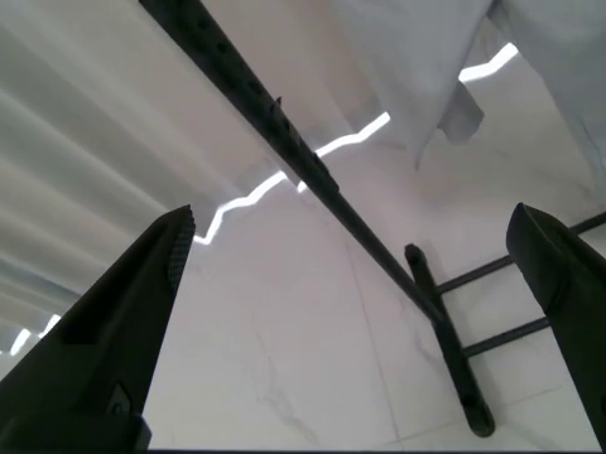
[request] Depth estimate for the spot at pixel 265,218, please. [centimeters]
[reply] 123.7 centimeters.
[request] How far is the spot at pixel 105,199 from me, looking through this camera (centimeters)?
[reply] 120.1 centimeters.
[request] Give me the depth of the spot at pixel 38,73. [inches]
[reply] 37.6 inches.
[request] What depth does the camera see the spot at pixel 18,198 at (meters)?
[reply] 1.141 meters.
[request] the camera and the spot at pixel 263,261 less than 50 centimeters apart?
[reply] No.
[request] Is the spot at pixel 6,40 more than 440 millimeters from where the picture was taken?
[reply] Yes.
